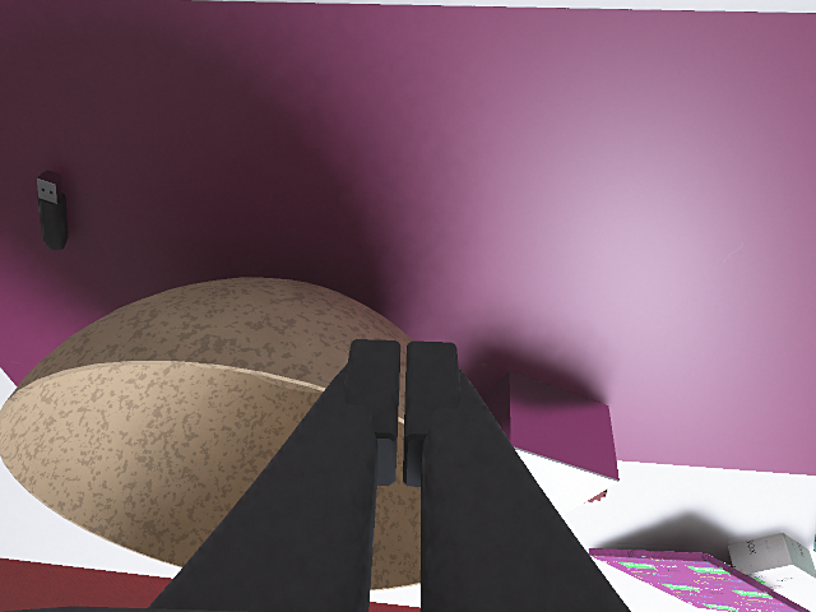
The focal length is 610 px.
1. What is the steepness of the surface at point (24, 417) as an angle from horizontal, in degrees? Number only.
78
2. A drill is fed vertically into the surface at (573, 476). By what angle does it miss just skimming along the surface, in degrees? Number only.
90
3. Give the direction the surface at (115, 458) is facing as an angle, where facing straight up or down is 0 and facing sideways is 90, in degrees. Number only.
66
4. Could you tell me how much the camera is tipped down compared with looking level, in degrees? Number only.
42
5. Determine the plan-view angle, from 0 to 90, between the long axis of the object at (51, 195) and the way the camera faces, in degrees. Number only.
16
